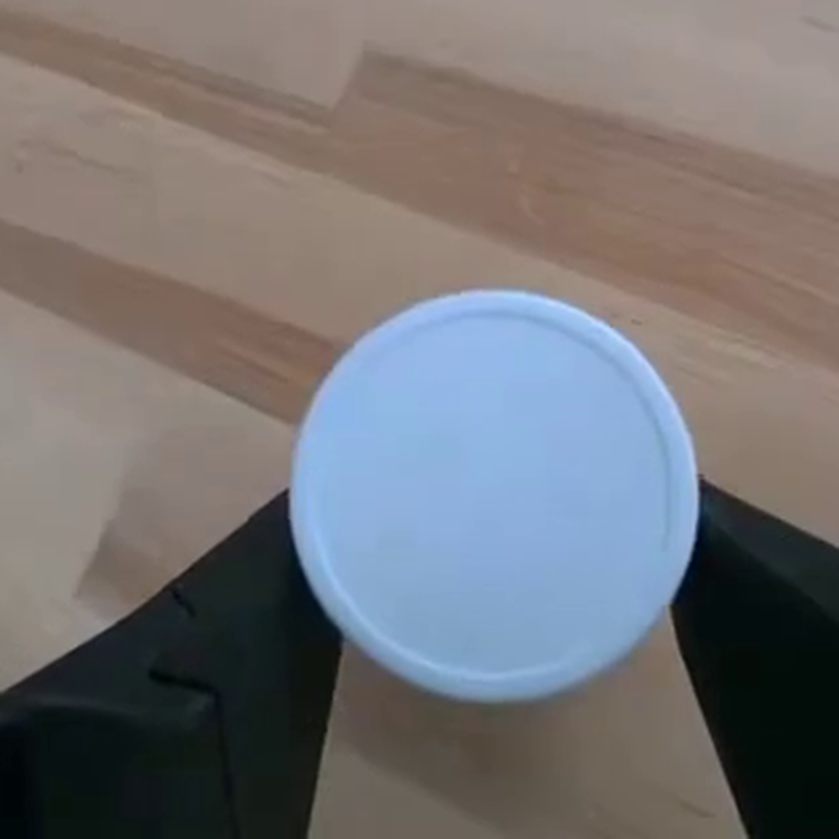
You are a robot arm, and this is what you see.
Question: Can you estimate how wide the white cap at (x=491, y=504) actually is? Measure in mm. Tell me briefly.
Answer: 36 millimetres or so.

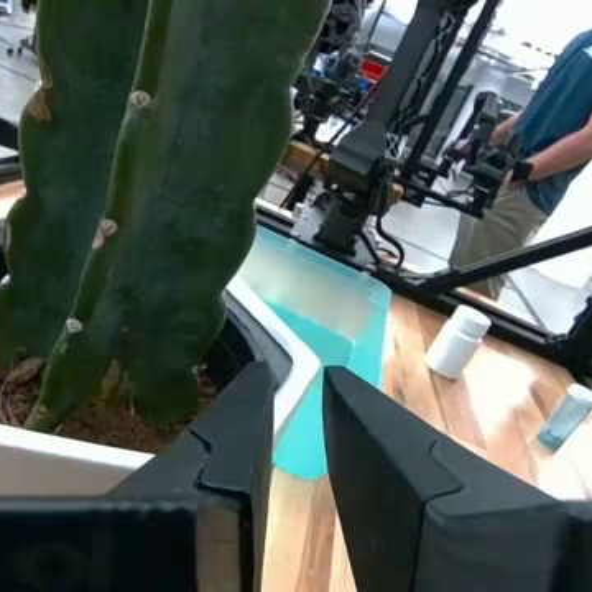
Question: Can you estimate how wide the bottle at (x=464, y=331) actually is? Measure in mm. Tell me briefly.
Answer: 41 millimetres or so.

